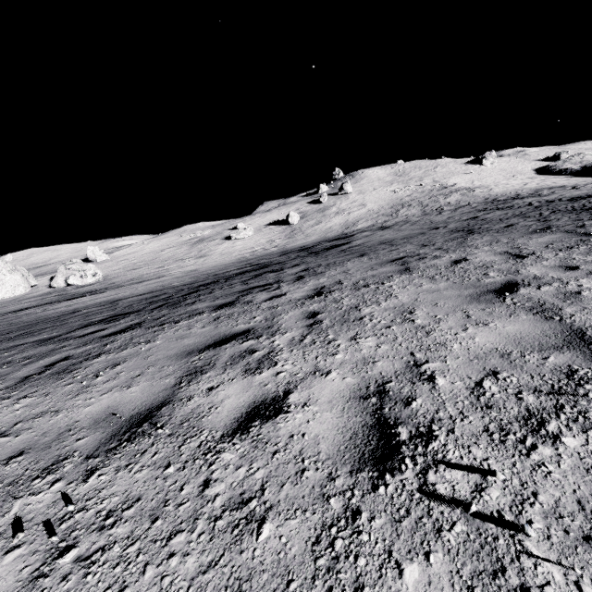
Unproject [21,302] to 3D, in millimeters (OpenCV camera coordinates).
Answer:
(-24959, 631, 26938)

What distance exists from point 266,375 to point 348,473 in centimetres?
147

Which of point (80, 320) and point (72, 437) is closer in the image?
point (72, 437)

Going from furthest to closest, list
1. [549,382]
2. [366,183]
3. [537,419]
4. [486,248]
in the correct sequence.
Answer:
[366,183], [486,248], [549,382], [537,419]

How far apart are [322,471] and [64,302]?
2503 cm

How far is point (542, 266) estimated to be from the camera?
499cm

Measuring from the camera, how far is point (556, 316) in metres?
3.23

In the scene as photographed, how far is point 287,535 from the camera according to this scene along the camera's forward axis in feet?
5.09

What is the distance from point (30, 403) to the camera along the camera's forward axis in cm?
343

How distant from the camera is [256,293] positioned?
24.1ft

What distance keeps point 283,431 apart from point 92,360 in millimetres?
3706

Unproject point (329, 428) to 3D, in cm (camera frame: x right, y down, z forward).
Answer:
(25, 100, 223)

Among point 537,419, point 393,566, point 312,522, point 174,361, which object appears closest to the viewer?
point 393,566

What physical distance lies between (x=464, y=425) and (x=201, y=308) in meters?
5.85

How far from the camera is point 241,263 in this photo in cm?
2528

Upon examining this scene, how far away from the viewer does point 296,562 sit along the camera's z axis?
142cm

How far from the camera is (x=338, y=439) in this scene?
6.93 ft

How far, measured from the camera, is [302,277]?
27.3 ft

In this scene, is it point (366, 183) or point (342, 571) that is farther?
point (366, 183)

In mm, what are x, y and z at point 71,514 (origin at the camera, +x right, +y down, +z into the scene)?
(-1420, 1385, 1874)

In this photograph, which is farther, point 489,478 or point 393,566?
point 489,478

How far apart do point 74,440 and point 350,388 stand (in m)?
2.46

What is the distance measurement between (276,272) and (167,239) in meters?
51.0
